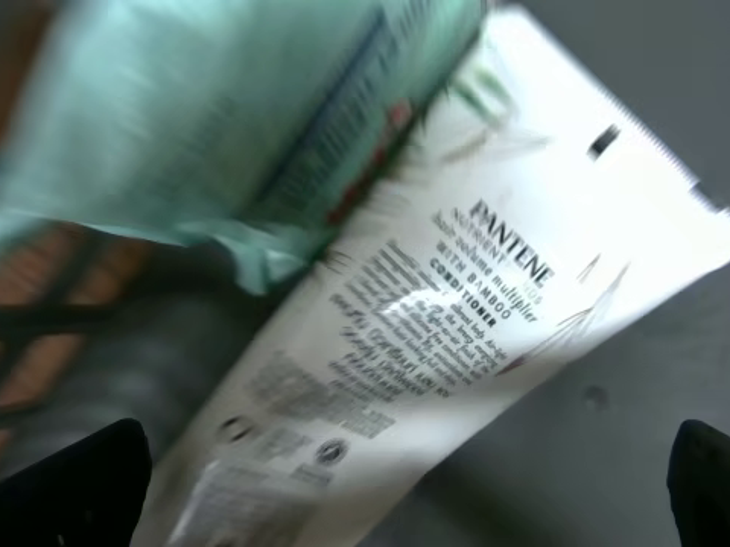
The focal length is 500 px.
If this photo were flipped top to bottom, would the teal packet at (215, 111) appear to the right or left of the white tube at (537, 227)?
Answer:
left
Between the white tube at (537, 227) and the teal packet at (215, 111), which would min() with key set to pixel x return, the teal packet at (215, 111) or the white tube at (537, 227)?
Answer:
the teal packet
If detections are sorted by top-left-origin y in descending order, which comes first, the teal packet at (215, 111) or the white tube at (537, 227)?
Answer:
the white tube
